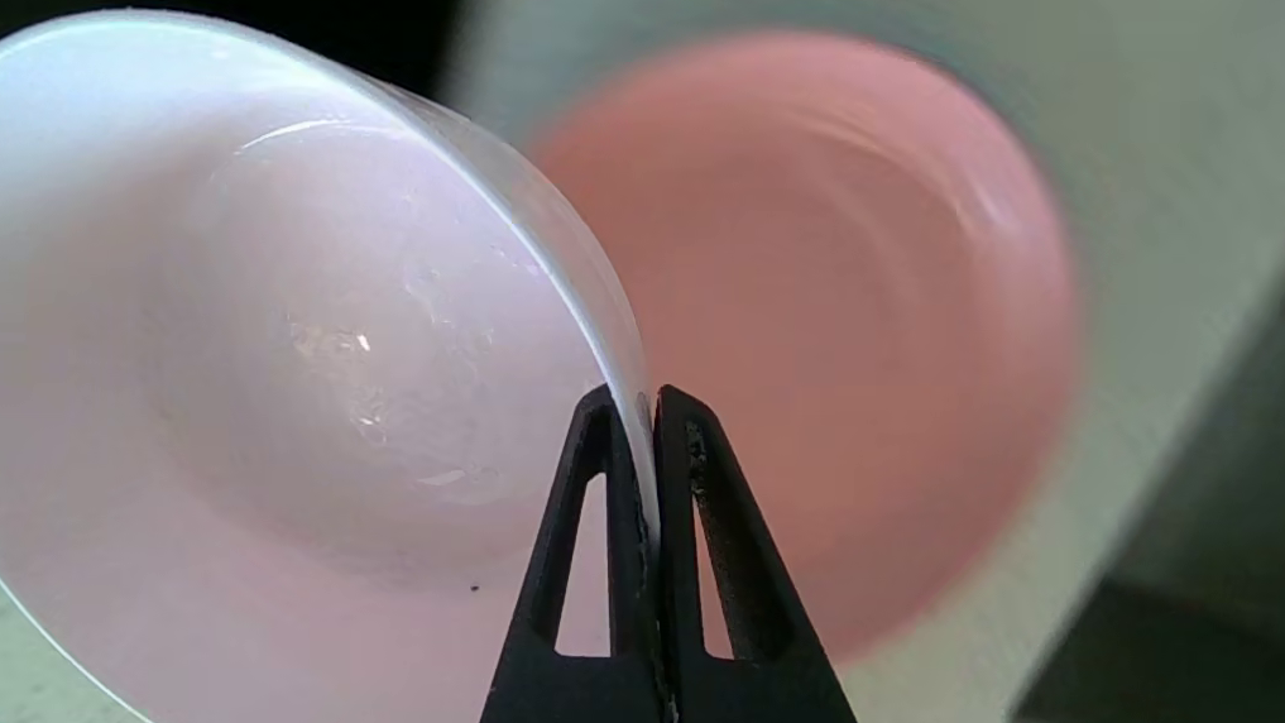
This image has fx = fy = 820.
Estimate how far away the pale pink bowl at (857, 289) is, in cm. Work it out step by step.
Physical size ≈ 19.4 cm
Edge pixels: (703, 45), (1005, 524)
Size in pixels = √((1005 − 703)² + (524 − 45)²) = 566 px
Depth = focal length × physical size / size in pixels = 820 × 19.4 / 566 = 28.1 cm
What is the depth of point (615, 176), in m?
0.258
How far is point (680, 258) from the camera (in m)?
0.272
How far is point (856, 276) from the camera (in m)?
0.280
